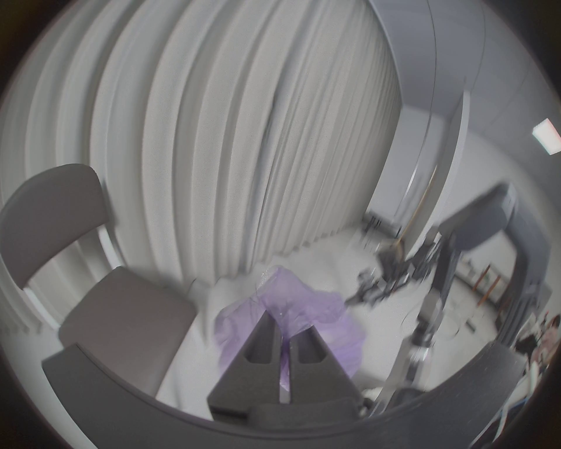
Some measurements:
Would you say pixel (180,288) is behind pixel (279,213), depth-wise, from the camera's view? Reply YES or NO.

NO

Would you say pixel (408,198) is behind pixel (185,331), depth-wise, from the camera's view? Reply YES or NO.

YES

Would you say pixel (364,203) is behind pixel (210,229), depth-wise, from the camera's view? Reply YES or NO.

YES

